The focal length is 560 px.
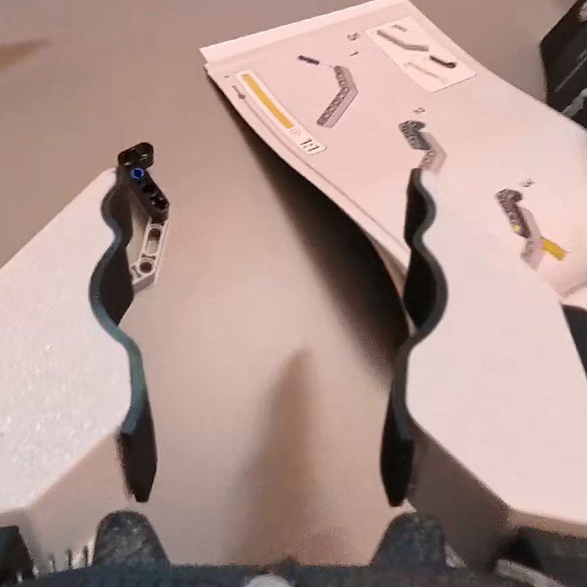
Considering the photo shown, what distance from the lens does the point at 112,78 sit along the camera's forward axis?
241mm

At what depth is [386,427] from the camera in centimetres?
8.3

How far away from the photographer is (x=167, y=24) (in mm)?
259

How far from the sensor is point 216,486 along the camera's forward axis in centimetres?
19.4

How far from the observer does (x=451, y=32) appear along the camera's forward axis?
11.73 inches
